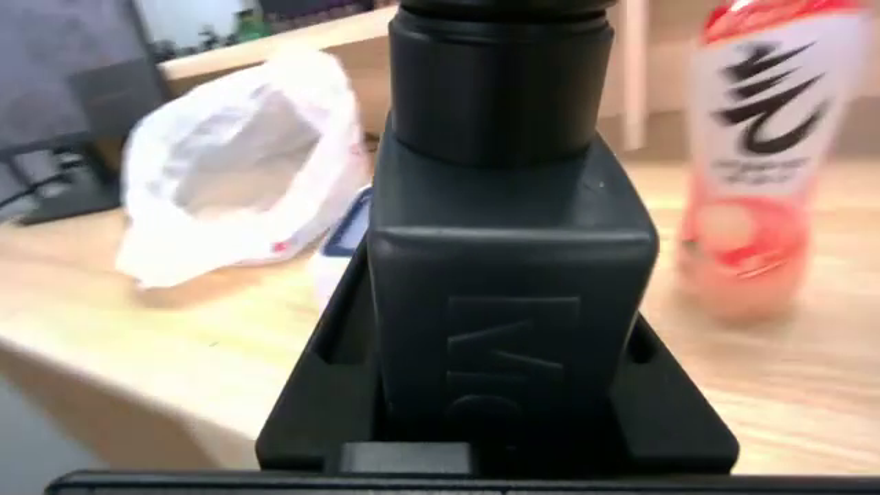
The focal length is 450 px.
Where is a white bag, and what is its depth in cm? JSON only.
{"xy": [245, 173], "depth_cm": 68.1}
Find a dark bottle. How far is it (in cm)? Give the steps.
Location: (512, 238)
Edge pixels: (371, 219), (649, 219)
Size in pixels = 649 - 371 = 278 px
Physical size ≈ 3.7 cm
Depth = focal length * physical size / size in pixels = 450 * 3.7 / 278 = 6.0 cm
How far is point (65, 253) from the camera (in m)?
0.660
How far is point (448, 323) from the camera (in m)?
0.063
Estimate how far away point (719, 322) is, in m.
0.271
